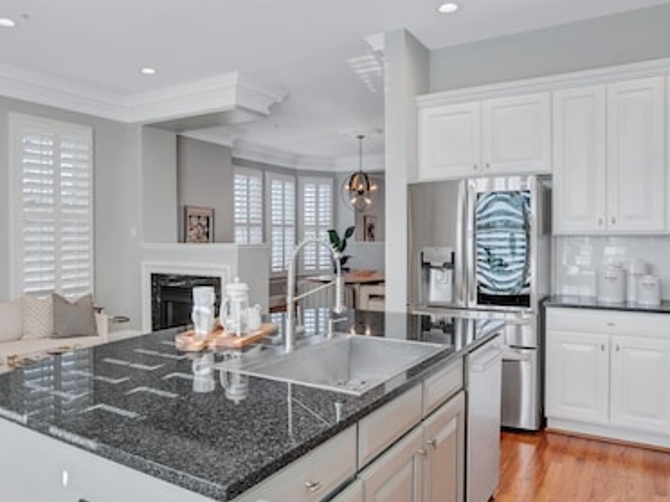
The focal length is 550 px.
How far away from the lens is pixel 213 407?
4.69 ft

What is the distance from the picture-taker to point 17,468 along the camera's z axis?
1398 mm

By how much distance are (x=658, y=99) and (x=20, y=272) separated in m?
5.32

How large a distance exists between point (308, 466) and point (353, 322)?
146 cm

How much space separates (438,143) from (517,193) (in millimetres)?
747

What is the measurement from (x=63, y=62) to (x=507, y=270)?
4082mm

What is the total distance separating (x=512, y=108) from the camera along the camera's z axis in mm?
4171

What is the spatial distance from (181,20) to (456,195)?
2.38m

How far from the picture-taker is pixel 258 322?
2343 mm

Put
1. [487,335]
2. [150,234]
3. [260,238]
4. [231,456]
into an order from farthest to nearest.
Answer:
[260,238] → [150,234] → [487,335] → [231,456]

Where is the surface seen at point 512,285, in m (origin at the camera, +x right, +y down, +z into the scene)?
(1.20, 0.23, 4.02)

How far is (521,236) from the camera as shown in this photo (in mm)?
3969

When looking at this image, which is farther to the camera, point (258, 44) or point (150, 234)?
point (150, 234)

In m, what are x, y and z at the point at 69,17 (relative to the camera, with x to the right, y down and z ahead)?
(-1.89, -1.67, 3.63)

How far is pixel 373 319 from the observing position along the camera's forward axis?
9.39 feet

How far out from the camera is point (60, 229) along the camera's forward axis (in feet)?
17.3

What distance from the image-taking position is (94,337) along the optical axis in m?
4.77

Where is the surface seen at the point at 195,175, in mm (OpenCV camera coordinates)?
(-1925, -1039, 7316)

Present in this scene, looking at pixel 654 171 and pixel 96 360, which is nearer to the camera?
pixel 96 360

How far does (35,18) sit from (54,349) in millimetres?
2550

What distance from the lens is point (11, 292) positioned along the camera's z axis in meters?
4.86

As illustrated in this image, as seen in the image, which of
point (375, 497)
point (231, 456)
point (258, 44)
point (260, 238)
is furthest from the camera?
point (260, 238)

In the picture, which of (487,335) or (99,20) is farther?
(99,20)
